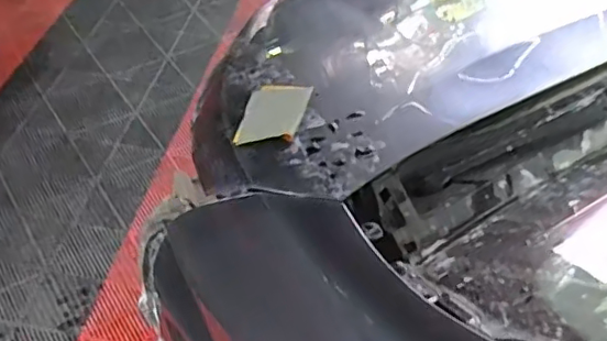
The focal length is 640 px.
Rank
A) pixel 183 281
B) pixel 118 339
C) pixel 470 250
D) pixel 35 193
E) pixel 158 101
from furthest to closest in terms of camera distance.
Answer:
pixel 158 101 → pixel 35 193 → pixel 118 339 → pixel 183 281 → pixel 470 250

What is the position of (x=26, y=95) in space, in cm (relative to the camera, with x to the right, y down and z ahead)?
(-113.1, -30.8, 262.2)

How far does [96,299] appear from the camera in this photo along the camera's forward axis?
2030 mm

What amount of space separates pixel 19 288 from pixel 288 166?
166.2 centimetres

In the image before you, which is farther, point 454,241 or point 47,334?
point 47,334

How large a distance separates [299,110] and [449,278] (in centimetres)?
27.5

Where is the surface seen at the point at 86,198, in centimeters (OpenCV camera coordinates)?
(-77.6, 10.0, 229.0)

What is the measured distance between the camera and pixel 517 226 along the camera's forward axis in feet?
1.980

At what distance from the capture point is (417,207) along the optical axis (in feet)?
2.258

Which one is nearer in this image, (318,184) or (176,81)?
(318,184)

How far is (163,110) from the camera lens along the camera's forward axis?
2.676 m

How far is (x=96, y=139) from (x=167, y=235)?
1.624 meters

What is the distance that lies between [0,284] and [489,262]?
72.94 inches

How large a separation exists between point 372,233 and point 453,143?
0.314 m

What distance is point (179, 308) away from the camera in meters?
0.980

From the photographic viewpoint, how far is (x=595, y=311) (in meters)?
0.427

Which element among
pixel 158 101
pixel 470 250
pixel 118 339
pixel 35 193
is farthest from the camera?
pixel 158 101

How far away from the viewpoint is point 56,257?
2.093m

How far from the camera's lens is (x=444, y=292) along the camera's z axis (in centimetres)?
53.2

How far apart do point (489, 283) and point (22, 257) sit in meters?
1.890

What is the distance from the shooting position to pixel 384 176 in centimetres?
66.3

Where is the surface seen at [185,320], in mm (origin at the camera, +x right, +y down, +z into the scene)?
(-181, 229, 979)

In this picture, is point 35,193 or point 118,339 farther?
point 35,193
